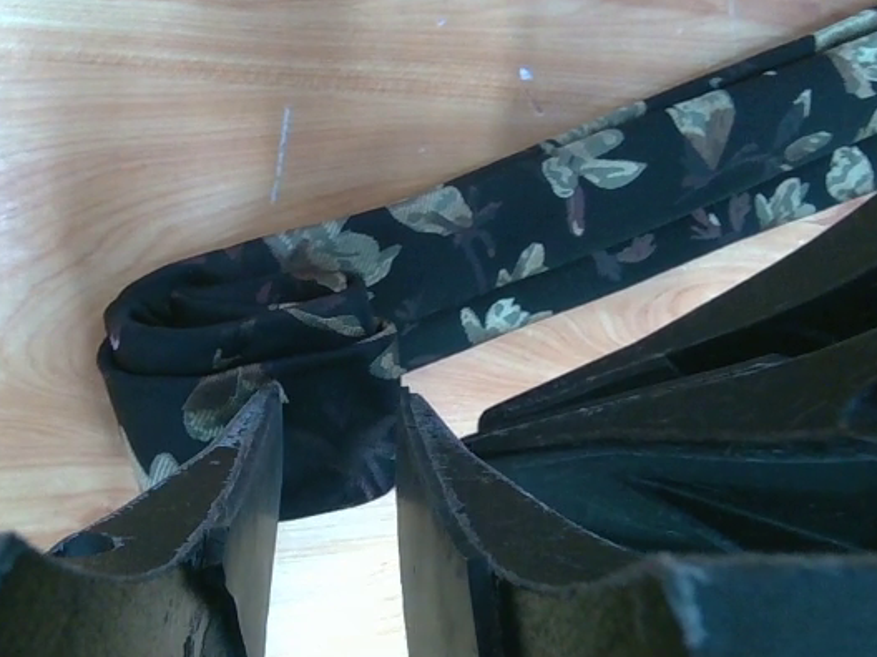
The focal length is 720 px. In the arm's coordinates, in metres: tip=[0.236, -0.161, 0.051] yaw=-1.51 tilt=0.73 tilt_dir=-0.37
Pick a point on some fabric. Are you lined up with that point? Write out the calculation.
Fabric: pixel (321, 307)
Where the gripper would land if lowered straight down: (340, 407)
Error right in the picture ≈ -0.003 m
Error up in the picture ≈ 0.019 m
Picture right, in the arm's axes = (cos(yaw), sin(yaw)) = (cos(-1.51), sin(-1.51)) = (0.061, -0.998)
Picture up, in the arm's axes = (-sin(yaw), cos(yaw)) = (0.998, 0.061)
Move = error right × picture right + error up × picture up = -0.003 × (0.061, -0.998) + 0.019 × (0.998, 0.061) = (0.019, 0.004) m
Target = tip + move = (0.236, -0.161) + (0.019, 0.004) = (0.255, -0.157) m
Distance to move = √(0.019² + 0.004²) = 0.019 m
Lined up (within 0.02 m)? 0.019 < 0.02, so yes
